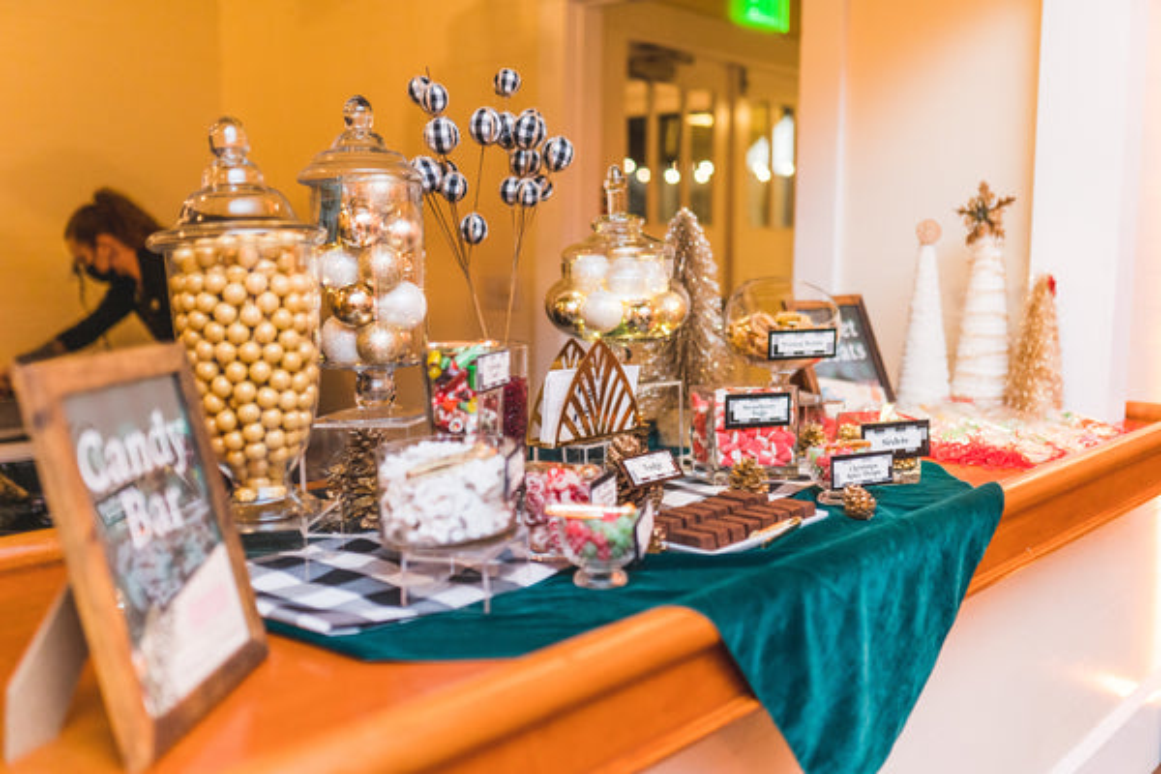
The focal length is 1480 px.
Measured from the camera, the glass bowl at pixel <447, 492> is 4.6 ft away.
Measured point to point, the glass jar with white candies at pixel <246, 324> and the jar lid at pixel <231, 194> are 0.5 ft apart.
The glass jar with white candies at pixel <246, 324> lies at roughly 5.1 ft from the camera.
The jar lid at pixel <231, 194> lies at roughly 5.2 ft from the camera.
Pixel <225, 656> sits 4.2 ft from the camera.
The z-distance from the camera to pixel <786, 662> is 4.9 ft.
Between pixel <153, 444> and pixel <1001, 457>, the one that comes first in depth is pixel <153, 444>.
A string stretched from the glass bowl at pixel <447, 492> to pixel <225, 656> would measure 0.9 ft.
